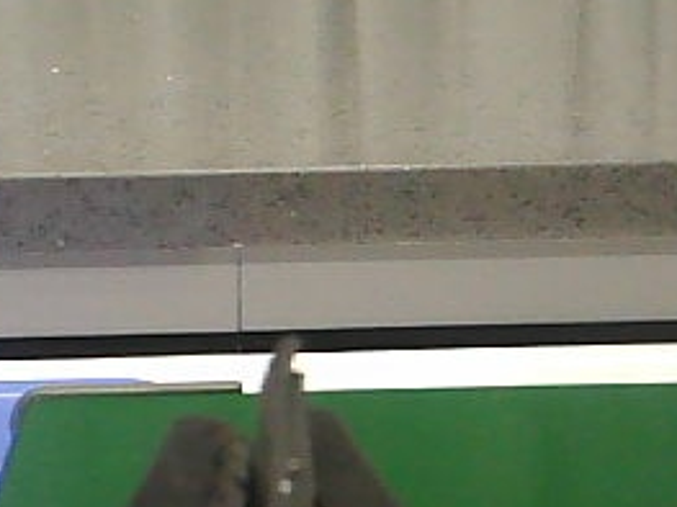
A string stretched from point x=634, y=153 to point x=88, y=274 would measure 26.8 cm.
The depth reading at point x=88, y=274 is 60.8 cm.
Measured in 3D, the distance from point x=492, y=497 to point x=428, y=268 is 24.3 cm.
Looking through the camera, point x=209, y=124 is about 66.4 cm away.
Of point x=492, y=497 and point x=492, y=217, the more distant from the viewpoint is point x=492, y=217.
